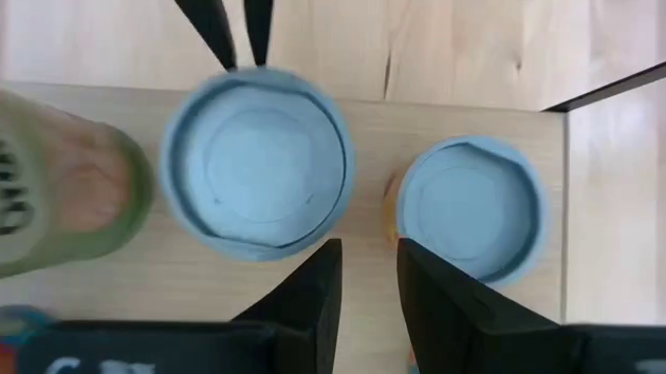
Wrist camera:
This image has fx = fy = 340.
camera proximity pixel (558, 316) vs pixel (11, 117): pixel (11, 117)
depth to pixel (649, 174): 22.6 centimeters
pixel (15, 164) depth (from camera): 9.4 centimeters
